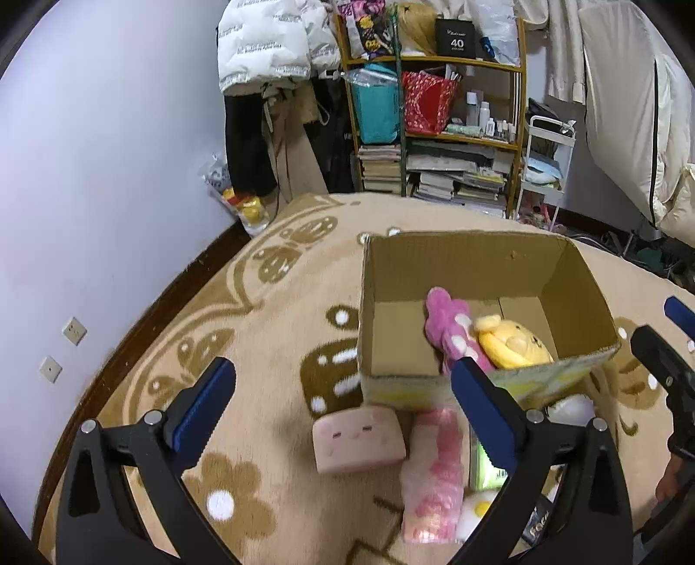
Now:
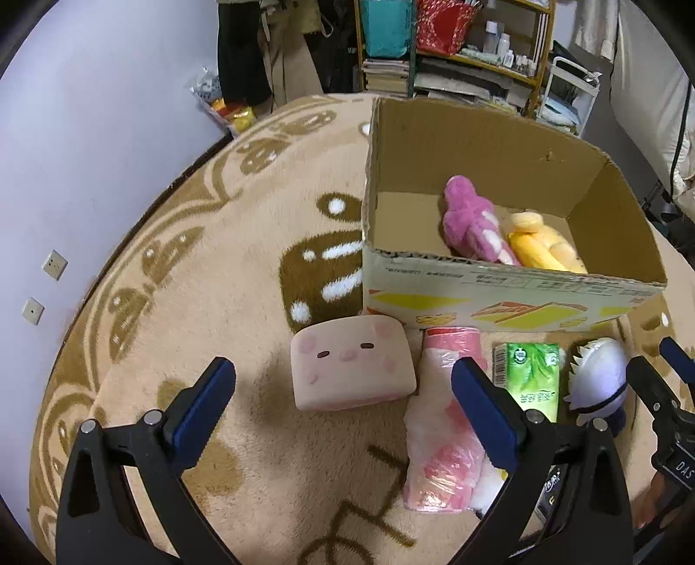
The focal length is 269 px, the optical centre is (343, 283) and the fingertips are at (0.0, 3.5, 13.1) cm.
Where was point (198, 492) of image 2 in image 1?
[237, 536]
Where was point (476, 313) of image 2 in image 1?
[448, 399]
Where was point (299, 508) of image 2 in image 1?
[321, 547]
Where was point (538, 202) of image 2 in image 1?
[511, 290]
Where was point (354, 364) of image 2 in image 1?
[359, 441]
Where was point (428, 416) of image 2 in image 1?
[417, 474]
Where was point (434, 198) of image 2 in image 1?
[420, 303]
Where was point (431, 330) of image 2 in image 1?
[417, 412]
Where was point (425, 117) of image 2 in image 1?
[407, 249]
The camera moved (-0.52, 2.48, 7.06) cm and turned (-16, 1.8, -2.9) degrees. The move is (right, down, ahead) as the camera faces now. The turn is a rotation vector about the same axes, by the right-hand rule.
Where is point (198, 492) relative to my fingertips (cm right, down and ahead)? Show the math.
Same point in image 1: (237, 536)
Lens distortion: too large to triangulate
Depth ≈ 13.9 cm
Right of the camera ≈ -11.5 cm
Down from the camera ≈ 16.4 cm
From the fingertips = (right, down, depth) − fingertips = (-11.5, 16.4, 13.9) − (0.0, 3.5, 13.1) = (-11.5, 12.9, 0.8) cm
Between the fingers? no
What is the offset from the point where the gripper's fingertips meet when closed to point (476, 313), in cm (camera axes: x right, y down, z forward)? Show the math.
Same point in image 1: (448, 399)
Lens distortion: large, but it has little effect on this depth
Corrected for the turn = (448, 399) rotated by (16, -1.8, 2.9) degrees = (427, 321)
Shift in x = 427 − 476 = -49 px
Pixels from centre = 427 − 343 = 84 px
Depth = (focal length × move right − pixels from centre × move ahead) ÷ shift = (269 × (-0.52) − 84 × 7.06) ÷ (-49) = (-139.88 − 593.04) ÷ (-49) = -732.92 ÷ (-49) = 15.0 cm
Right of the camera ≈ 8.1 cm
Down from the camera ≈ 1.8 cm
From the fingertips = (right, down, depth) − fingertips = (8.1, 1.8, 15.0) − (0.0, 3.5, 13.1) = (8.1, -1.7, 1.9) cm
Between the fingers? no
